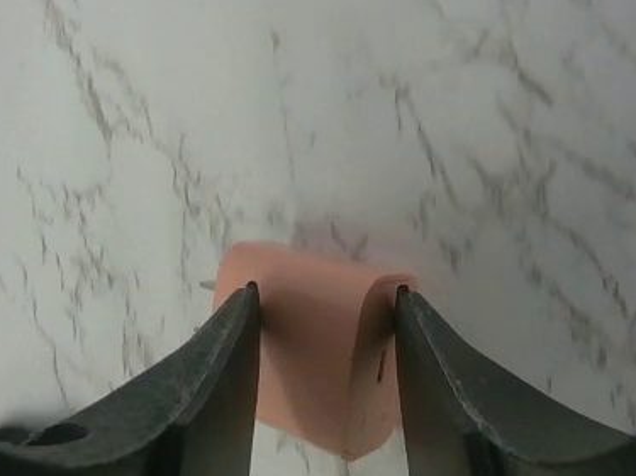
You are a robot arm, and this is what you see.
1. Let me know whether the surface at 178,173 is farther from the camera than 0.32 m.
(1) Yes
(2) No
(2) No
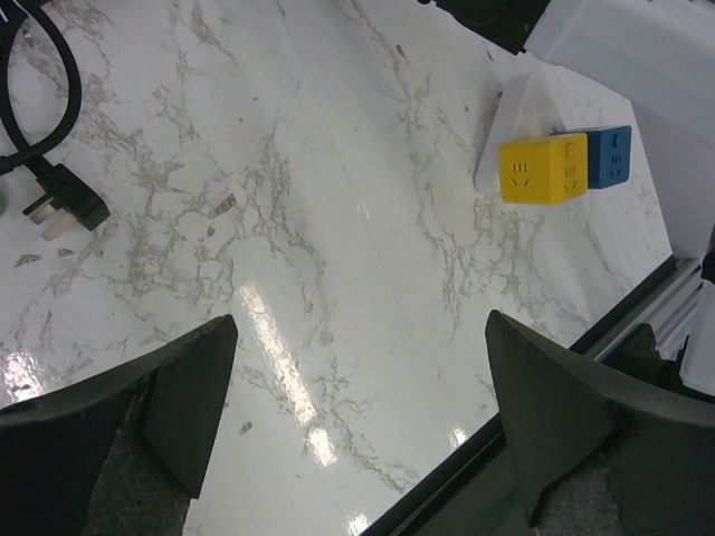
2. Let me know whether the surface at 680,170 is farther from the camera than 0.88 m.
(1) No
(2) Yes
(1) No
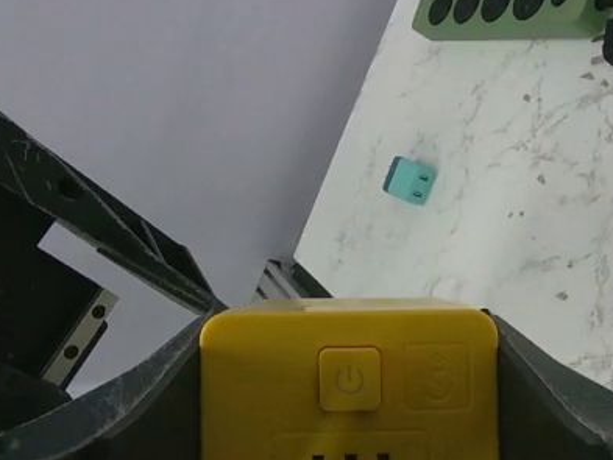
3. Let me know whether the surface at 153,456 is farther from the camera than 0.2 m.
(1) Yes
(2) No
(2) No
